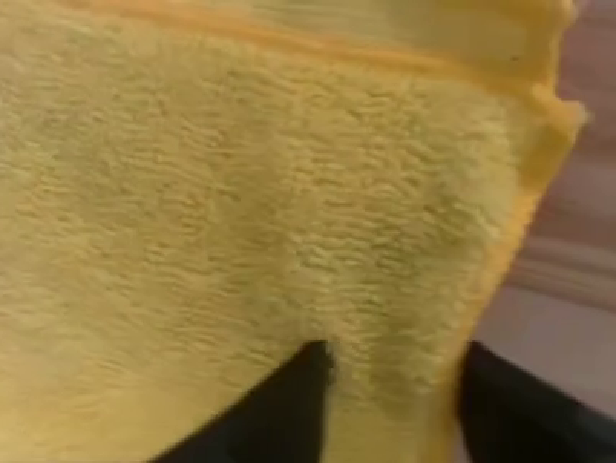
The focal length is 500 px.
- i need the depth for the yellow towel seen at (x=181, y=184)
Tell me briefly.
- 106 millimetres or so.
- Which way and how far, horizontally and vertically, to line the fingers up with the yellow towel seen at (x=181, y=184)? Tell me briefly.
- 47 millimetres to the left and 37 millimetres up, roughly.
